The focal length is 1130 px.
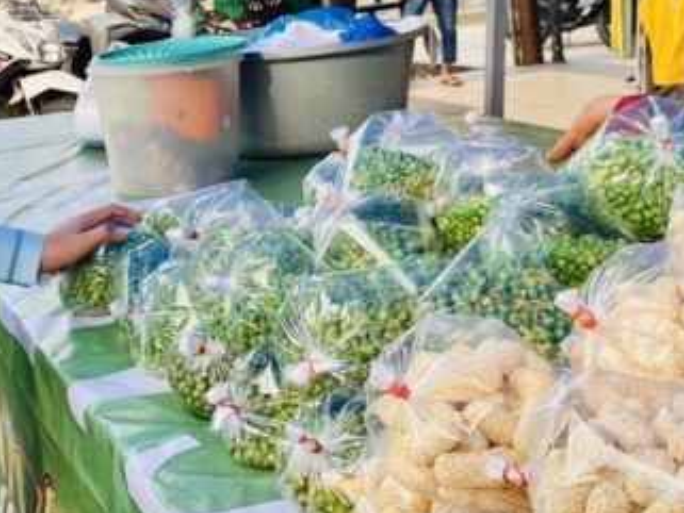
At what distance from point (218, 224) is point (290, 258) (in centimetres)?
23

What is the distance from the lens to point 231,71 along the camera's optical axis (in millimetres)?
2401

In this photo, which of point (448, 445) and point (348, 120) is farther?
point (348, 120)

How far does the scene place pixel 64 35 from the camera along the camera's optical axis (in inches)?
296

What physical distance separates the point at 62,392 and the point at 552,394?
0.94 meters

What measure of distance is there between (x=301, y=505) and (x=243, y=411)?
18 centimetres

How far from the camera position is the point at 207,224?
1859 mm

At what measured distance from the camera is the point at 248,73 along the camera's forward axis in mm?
2632

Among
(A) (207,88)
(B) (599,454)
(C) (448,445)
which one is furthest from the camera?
(A) (207,88)

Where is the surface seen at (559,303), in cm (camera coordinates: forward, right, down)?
(119, 22, 5)

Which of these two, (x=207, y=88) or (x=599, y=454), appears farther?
(x=207, y=88)

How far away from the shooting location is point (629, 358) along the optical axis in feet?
3.50

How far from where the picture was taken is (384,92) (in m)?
2.65

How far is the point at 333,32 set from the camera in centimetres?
257

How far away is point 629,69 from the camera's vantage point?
9156mm

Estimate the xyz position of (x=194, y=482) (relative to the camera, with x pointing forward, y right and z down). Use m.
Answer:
(1.37, -0.18, 0.27)

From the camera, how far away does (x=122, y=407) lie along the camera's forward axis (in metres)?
1.57

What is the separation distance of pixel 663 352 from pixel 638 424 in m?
0.15

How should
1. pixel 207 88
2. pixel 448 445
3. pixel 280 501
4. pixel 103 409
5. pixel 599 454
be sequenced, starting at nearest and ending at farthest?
1. pixel 599 454
2. pixel 448 445
3. pixel 280 501
4. pixel 103 409
5. pixel 207 88

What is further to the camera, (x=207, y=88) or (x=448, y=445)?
(x=207, y=88)

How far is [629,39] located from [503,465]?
7991 mm

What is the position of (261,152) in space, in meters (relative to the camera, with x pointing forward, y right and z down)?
(2.78, -0.20, -0.26)

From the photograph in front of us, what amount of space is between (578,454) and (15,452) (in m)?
1.49
